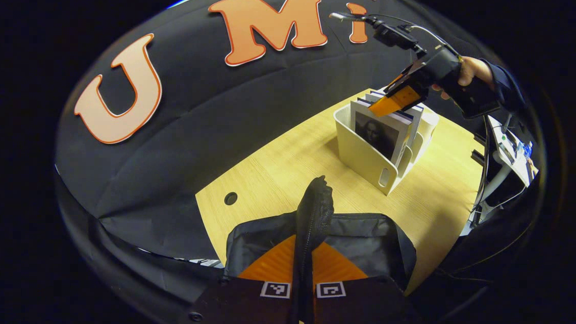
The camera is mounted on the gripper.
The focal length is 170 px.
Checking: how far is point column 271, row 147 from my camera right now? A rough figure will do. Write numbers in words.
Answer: twenty-seven inches
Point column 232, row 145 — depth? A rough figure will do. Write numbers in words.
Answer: twenty-three inches
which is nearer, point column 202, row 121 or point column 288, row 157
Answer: point column 202, row 121
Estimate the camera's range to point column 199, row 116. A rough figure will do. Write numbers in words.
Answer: seventeen inches
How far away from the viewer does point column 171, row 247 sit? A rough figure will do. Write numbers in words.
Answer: twenty-three inches
